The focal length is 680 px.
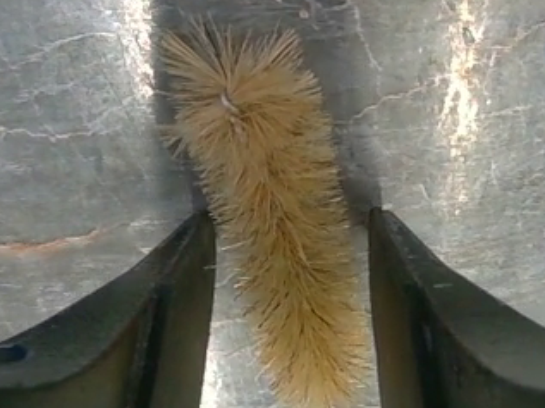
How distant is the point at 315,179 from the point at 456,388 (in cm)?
7.9

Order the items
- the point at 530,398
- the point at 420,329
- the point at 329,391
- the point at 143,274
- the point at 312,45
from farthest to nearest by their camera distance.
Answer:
the point at 329,391
the point at 312,45
the point at 143,274
the point at 420,329
the point at 530,398

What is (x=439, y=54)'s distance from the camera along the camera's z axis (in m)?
0.133

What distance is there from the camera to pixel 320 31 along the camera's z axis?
130 mm

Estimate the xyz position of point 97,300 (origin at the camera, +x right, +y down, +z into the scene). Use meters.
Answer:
(-0.025, 0.014, 0.100)

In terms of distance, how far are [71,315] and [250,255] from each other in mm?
63

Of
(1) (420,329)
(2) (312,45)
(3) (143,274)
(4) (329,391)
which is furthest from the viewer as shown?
(4) (329,391)

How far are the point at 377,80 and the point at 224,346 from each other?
78mm

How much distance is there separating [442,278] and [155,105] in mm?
68

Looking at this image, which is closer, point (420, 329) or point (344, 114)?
point (420, 329)

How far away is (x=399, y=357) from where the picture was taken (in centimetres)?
10.0

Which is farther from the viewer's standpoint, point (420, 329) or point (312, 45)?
point (312, 45)

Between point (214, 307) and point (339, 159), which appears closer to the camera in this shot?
point (339, 159)

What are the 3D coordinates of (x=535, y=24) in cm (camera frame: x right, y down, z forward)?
(5.2, -3.5, 12.9)

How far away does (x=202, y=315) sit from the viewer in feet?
0.425

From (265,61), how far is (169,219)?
0.043 meters

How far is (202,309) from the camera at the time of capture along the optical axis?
130 mm

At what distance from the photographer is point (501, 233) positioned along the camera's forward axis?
0.508 ft

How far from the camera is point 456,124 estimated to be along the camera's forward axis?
0.141 m

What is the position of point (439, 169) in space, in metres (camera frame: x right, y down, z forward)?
(0.036, -0.008, 0.146)

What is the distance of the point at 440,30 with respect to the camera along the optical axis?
13.0 cm

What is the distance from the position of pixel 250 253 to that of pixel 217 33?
5.0 centimetres

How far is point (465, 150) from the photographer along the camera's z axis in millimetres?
144
